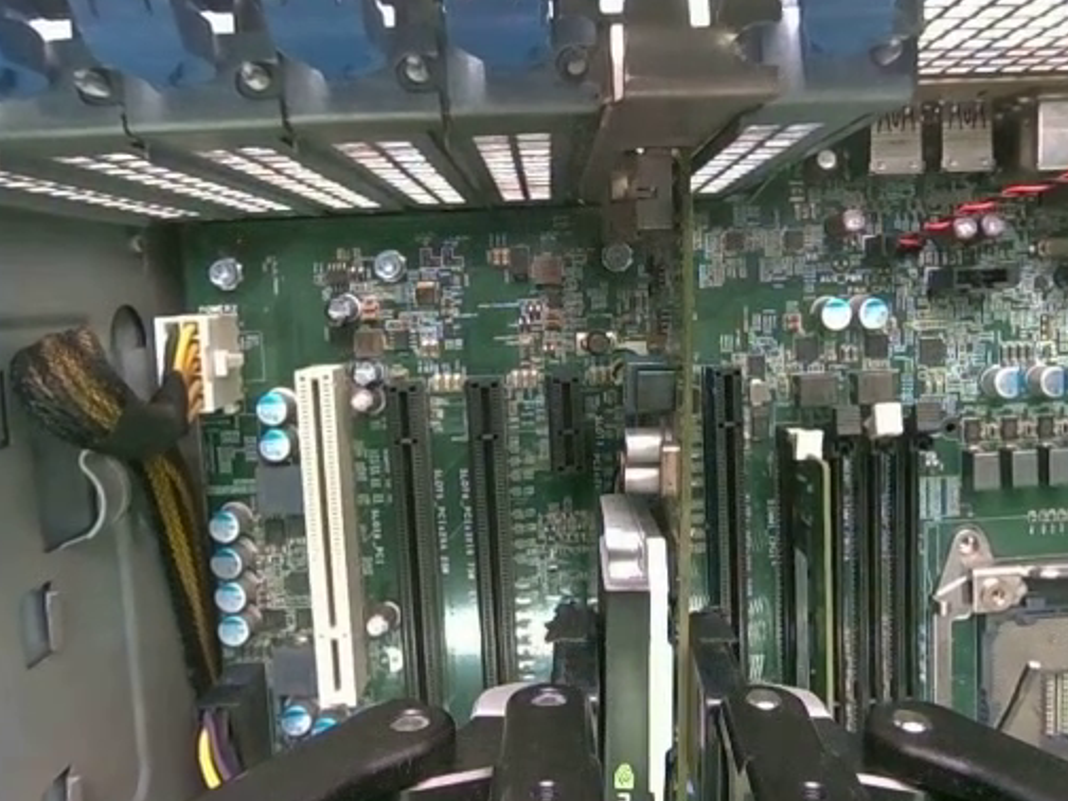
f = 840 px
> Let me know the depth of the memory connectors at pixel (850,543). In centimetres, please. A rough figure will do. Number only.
23
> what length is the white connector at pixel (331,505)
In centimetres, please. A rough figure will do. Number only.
9
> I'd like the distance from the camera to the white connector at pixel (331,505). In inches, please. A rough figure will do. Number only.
8
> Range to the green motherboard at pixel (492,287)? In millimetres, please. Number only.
217
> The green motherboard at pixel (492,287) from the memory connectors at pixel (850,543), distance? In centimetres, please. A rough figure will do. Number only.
12
